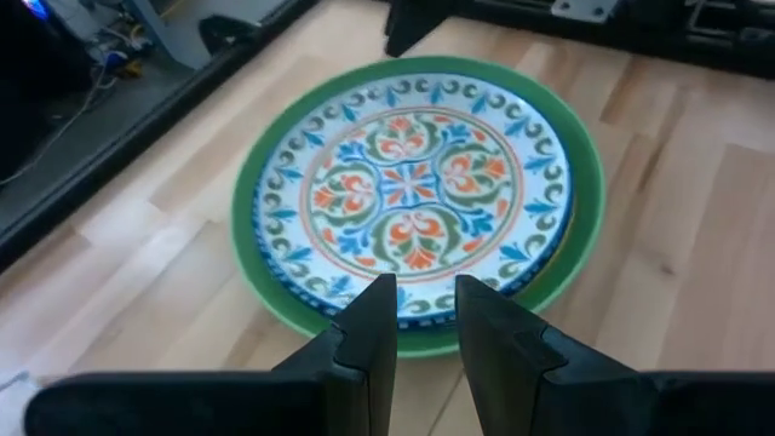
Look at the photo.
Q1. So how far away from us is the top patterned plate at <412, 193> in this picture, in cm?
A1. 26.3 cm

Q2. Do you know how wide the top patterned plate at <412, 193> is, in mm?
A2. 201 mm

